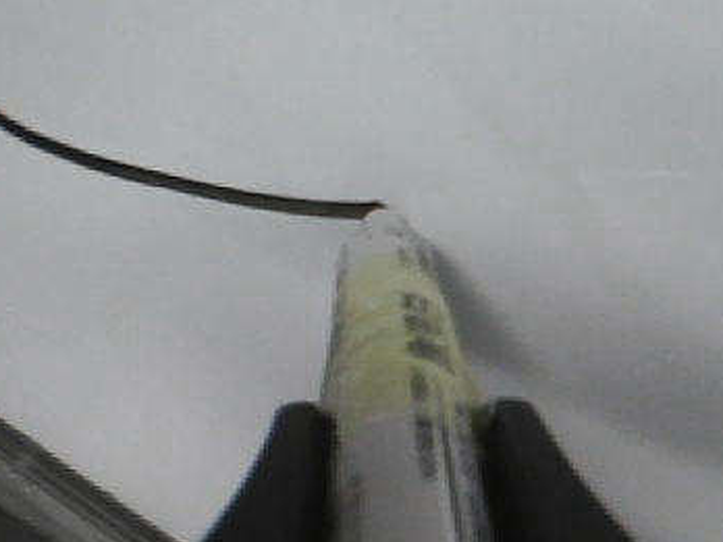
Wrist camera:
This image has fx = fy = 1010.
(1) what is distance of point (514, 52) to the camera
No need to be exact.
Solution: approx. 162 millimeters
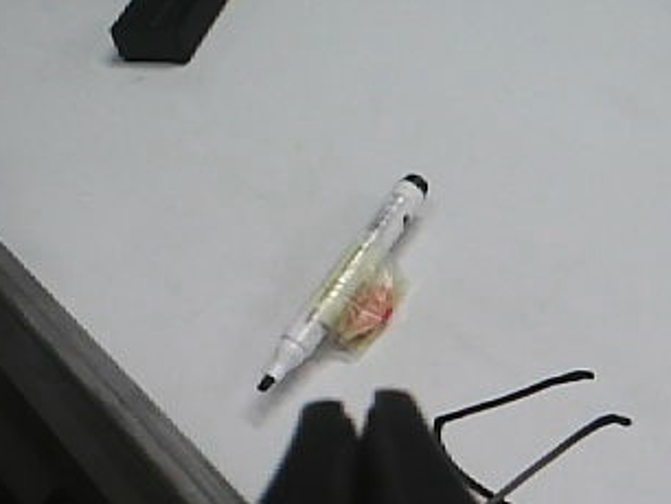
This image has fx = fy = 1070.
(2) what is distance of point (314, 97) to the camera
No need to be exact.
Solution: approx. 607 millimeters
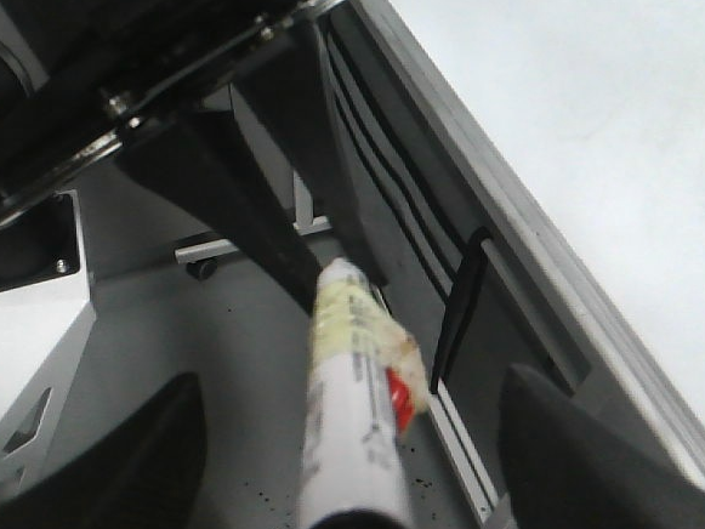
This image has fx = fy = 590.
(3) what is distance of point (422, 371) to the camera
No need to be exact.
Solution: approx. 137 millimeters
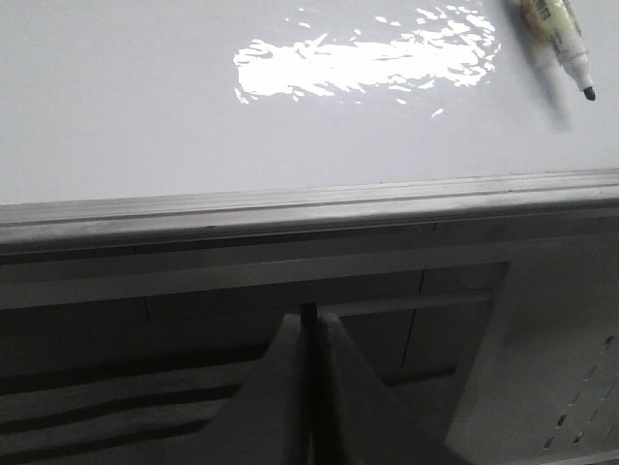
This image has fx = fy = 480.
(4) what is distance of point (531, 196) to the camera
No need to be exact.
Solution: approx. 265 millimeters
